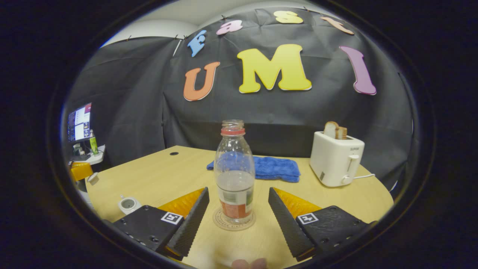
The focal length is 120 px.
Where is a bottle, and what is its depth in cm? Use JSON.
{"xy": [234, 171], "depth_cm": 14.9}
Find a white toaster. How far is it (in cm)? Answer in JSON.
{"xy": [336, 156], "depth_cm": 25.1}
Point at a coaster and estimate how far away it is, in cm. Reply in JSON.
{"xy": [219, 220], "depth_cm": 20.0}
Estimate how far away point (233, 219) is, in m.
0.18
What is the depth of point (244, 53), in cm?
55.1
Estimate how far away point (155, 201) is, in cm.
24.2
